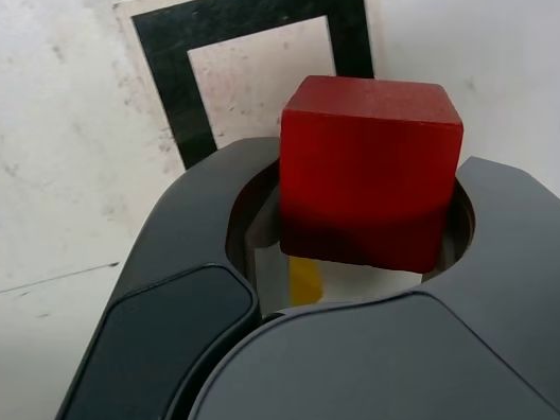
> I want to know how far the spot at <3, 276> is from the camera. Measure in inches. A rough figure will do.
~9 inches
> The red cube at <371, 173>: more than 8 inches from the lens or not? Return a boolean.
false
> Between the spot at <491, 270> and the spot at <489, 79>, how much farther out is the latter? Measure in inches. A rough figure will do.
~5 inches
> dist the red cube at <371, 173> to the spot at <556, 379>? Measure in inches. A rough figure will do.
~2 inches
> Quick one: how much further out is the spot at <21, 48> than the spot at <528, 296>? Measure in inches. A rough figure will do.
~4 inches
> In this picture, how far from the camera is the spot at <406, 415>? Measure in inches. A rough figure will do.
~2 inches
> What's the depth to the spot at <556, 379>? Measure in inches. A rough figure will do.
~2 inches
